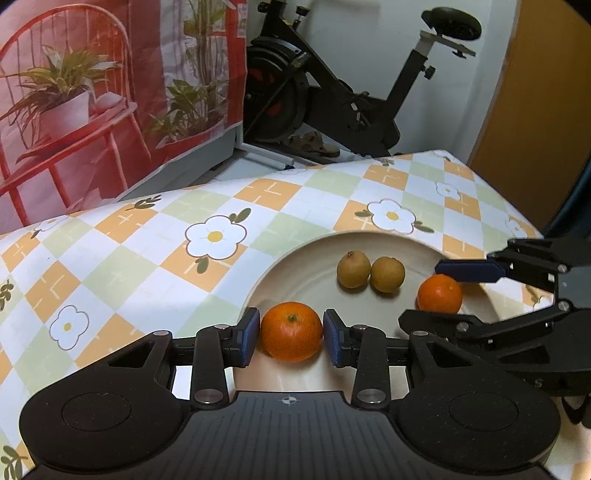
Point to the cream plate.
(x=296, y=254)
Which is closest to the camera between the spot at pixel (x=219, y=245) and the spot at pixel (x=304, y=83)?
The spot at pixel (x=219, y=245).
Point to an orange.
(x=291, y=331)
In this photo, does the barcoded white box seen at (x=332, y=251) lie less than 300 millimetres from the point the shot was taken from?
Not found.
